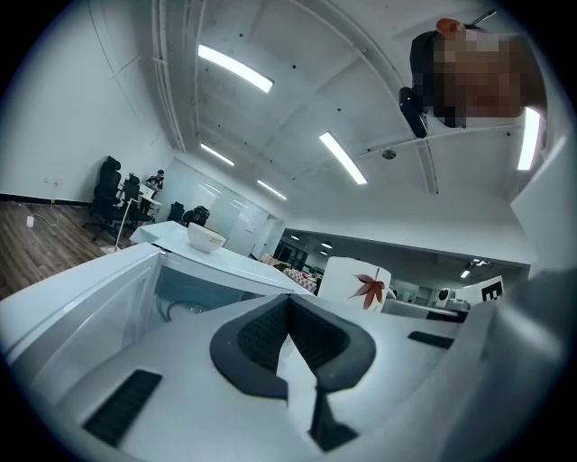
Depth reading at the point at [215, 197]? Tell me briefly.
I'd estimate 4.64 m.
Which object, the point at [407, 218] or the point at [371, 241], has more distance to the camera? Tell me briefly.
I think the point at [371, 241].
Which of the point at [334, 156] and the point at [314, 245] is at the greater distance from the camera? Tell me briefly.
The point at [314, 245].
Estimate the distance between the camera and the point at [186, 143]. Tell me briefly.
About 3.78 m.
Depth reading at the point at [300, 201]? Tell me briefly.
5.66 m.
